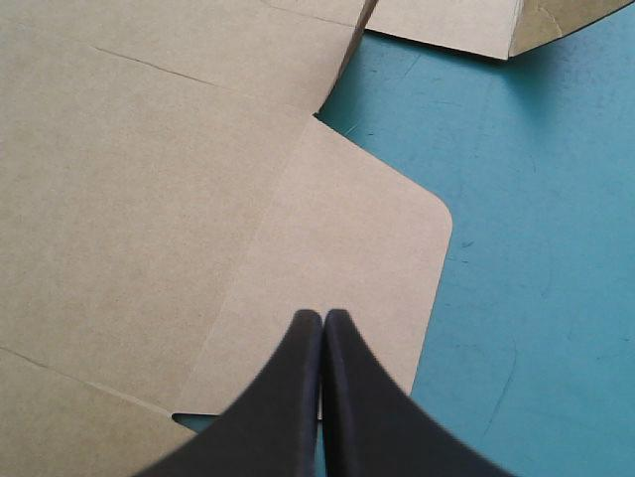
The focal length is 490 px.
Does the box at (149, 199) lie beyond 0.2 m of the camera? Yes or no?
Yes

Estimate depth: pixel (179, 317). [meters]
0.243

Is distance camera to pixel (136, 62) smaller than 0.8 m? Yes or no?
Yes

